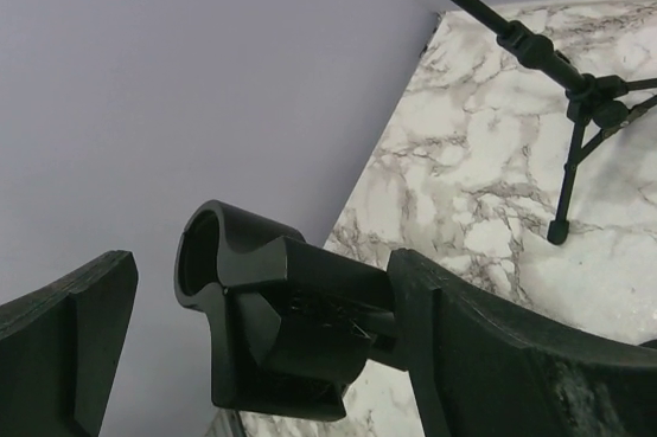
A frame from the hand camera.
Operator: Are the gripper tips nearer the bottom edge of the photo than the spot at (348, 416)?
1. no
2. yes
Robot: 1
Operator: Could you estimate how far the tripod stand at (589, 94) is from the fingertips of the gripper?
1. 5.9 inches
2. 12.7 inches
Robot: 2
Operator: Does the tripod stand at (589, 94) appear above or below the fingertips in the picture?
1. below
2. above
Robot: 2
